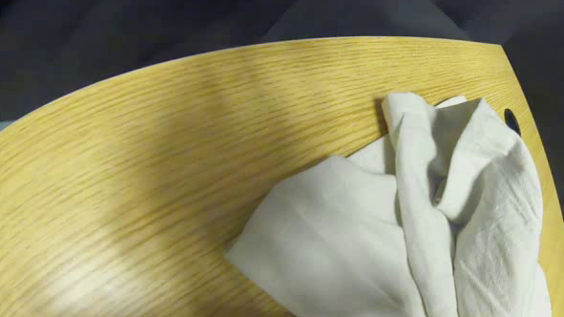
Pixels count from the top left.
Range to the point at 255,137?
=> The depth is 14.9 cm.
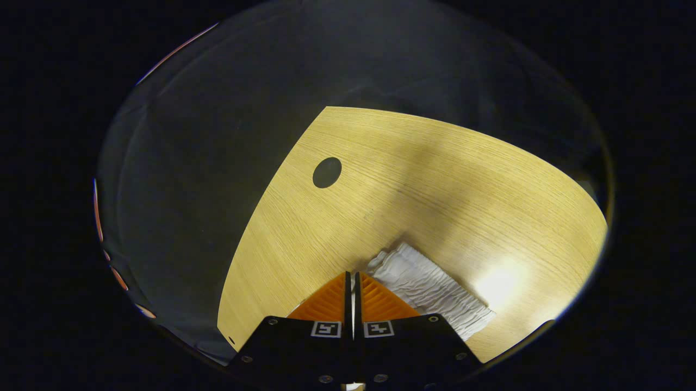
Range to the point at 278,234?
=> The depth is 28.3 cm.
